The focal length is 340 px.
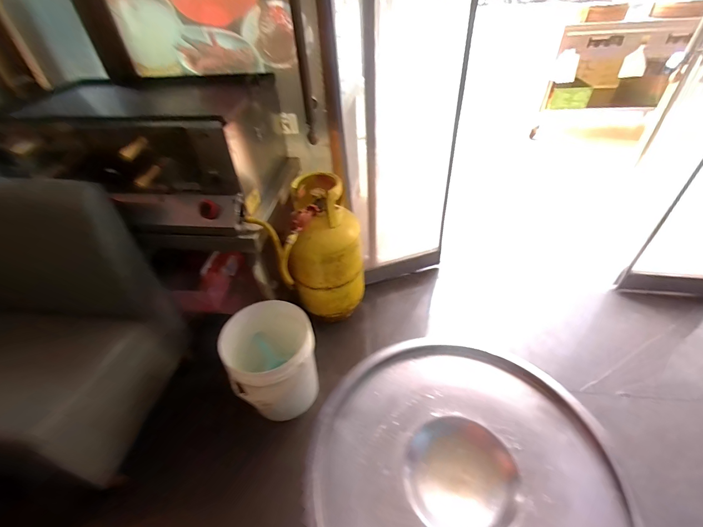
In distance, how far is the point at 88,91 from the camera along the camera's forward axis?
126.9cm

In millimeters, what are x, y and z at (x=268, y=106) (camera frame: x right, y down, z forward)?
(-333, -627, 1345)

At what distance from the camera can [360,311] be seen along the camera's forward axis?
180.2 centimetres

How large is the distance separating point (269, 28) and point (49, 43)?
1.42 metres

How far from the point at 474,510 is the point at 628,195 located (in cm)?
194.7

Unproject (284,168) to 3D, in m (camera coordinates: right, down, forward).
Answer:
(-0.276, -0.389, 1.381)

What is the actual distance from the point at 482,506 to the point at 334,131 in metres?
1.29

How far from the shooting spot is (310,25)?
118.4 centimetres

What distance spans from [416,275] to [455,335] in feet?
1.54

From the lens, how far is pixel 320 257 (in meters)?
1.32

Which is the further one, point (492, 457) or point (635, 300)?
point (635, 300)

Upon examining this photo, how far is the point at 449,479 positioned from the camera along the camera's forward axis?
63.9cm

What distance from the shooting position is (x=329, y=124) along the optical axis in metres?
1.38

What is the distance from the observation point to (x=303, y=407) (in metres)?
1.26

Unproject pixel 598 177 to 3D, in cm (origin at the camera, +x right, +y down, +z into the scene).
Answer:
(146.7, -50.8, 200.5)

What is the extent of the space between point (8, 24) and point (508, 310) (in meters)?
2.71

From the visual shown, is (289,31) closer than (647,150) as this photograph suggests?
Yes

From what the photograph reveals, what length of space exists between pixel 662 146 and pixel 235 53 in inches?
90.77

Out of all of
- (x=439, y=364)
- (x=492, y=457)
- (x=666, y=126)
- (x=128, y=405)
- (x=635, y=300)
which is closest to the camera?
(x=492, y=457)

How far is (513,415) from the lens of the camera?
2.324 ft

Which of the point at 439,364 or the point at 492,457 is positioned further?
the point at 439,364

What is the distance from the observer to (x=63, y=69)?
5.478 feet

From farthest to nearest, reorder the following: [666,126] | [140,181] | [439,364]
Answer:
[666,126], [140,181], [439,364]
